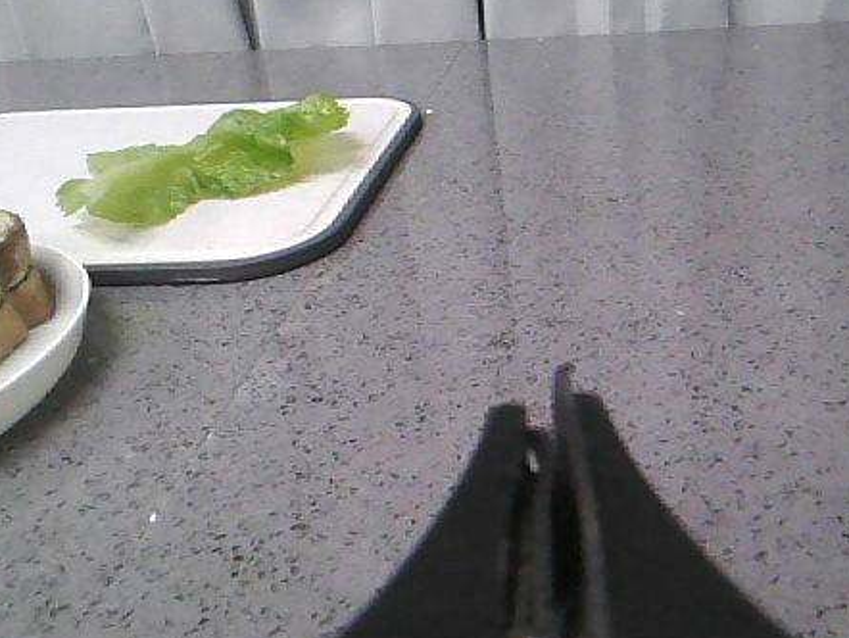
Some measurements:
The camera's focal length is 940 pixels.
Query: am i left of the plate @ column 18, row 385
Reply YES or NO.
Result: NO
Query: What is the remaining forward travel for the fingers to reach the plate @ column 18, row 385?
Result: 155 mm
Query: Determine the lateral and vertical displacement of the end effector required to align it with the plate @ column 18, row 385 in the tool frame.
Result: 160 mm to the left / 80 mm down
